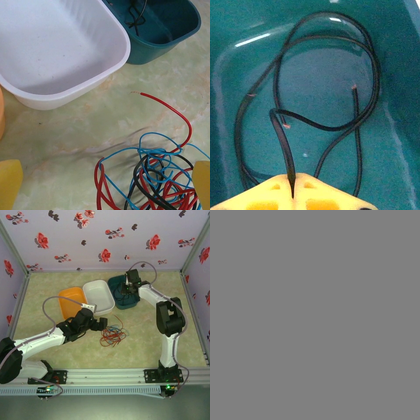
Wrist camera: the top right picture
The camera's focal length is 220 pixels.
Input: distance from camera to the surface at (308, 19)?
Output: Around 178 mm
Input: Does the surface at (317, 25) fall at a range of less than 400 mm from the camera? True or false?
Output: True
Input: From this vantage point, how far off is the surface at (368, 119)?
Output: Around 168 mm
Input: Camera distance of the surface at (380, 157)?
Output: Around 162 mm
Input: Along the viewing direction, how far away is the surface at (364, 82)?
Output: Around 174 mm
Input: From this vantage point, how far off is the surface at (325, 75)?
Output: Around 179 mm
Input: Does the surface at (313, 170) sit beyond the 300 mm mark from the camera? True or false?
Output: False
